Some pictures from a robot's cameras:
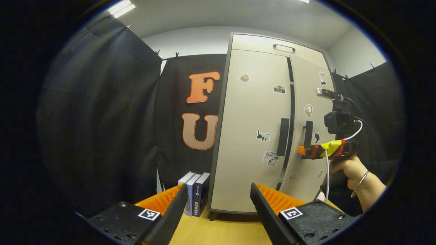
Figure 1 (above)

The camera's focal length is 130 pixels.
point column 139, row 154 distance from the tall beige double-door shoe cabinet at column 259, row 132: 947 mm.
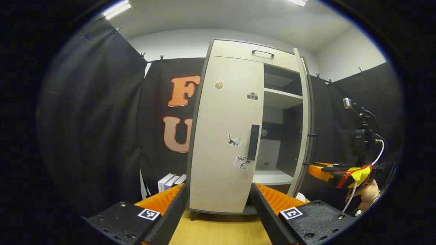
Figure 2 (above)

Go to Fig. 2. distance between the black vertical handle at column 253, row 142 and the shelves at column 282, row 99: 334 mm.
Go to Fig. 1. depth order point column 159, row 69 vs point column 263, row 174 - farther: Point column 159, row 69.
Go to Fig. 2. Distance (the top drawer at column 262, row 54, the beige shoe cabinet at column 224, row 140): 525 mm.
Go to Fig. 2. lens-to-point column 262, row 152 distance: 780 mm.
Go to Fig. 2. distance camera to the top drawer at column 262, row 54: 518 mm.
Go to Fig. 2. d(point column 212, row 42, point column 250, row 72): 299 mm.
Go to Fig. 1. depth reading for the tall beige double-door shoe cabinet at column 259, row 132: 427 mm.
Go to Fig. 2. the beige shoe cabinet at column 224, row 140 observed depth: 466 mm.
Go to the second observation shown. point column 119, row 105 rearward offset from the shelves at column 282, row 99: 171 mm.
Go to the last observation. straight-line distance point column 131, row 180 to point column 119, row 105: 763 mm.
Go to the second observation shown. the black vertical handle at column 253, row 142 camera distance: 431 mm.
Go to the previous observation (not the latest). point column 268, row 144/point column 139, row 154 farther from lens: Point column 139, row 154.
